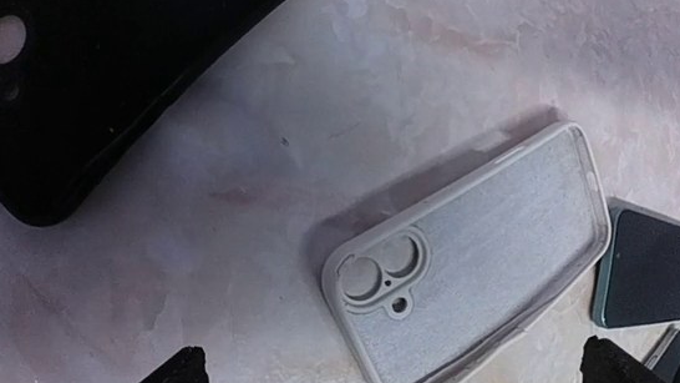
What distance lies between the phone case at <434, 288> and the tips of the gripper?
It's 0.081 metres.

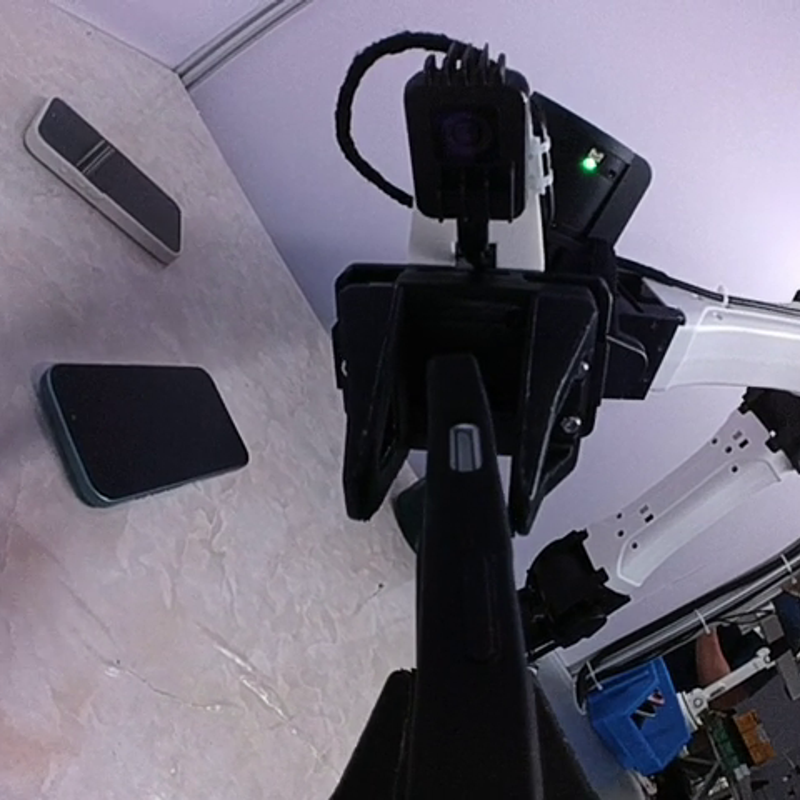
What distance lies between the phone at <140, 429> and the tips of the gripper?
It's 0.242 metres.

